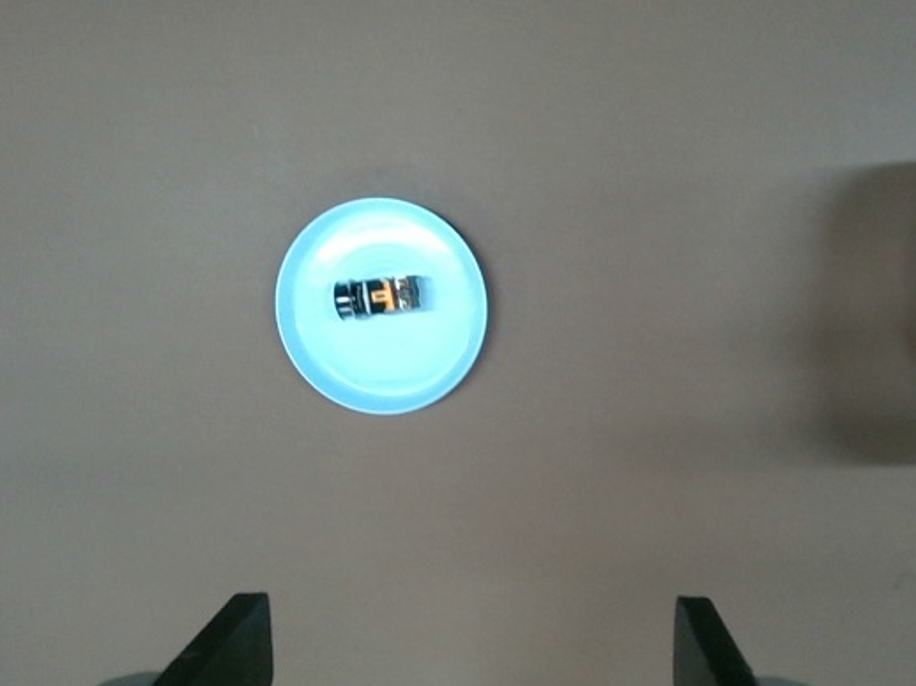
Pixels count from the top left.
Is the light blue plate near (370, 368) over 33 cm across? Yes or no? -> no
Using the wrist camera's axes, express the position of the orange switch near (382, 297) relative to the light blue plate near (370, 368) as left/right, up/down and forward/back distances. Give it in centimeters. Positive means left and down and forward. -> (-1.9, -5.8, -4.1)
